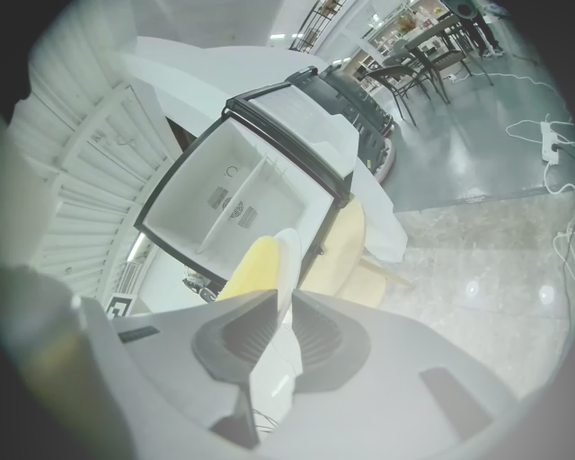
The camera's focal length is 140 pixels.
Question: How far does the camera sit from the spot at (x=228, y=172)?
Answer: 520 mm.

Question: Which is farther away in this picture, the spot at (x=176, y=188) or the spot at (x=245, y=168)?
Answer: The spot at (x=245, y=168).

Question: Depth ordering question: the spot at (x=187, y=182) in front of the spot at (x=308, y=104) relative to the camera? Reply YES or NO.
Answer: YES.

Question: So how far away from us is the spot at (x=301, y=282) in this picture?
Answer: 405 mm.

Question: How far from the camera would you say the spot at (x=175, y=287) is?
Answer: 2979 mm.

